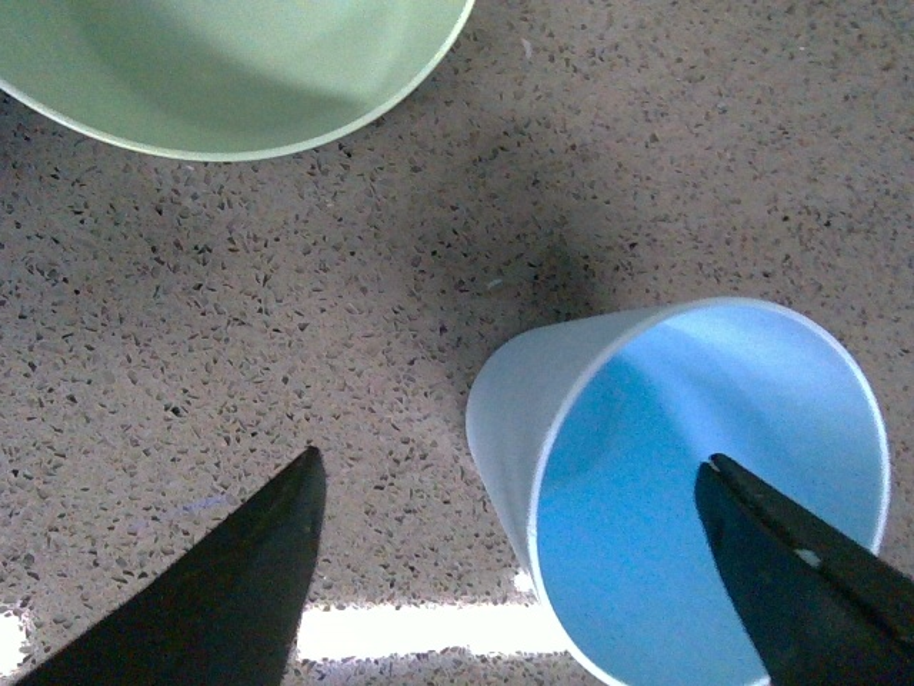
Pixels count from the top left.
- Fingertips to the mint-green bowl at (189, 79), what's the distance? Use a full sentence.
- The Euclidean distance from the gripper fingertips to the mint-green bowl is 13.0 centimeters.
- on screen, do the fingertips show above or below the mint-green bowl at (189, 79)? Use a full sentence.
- In the camera image, the fingertips are below the mint-green bowl at (189, 79).
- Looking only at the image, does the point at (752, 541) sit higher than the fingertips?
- No.
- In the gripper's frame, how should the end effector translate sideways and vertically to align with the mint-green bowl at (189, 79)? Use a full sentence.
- Aligning the claw with the mint-green bowl at (189, 79) in gripper coordinates takes 7.8 centimeters to the left and 5.7 centimeters up.
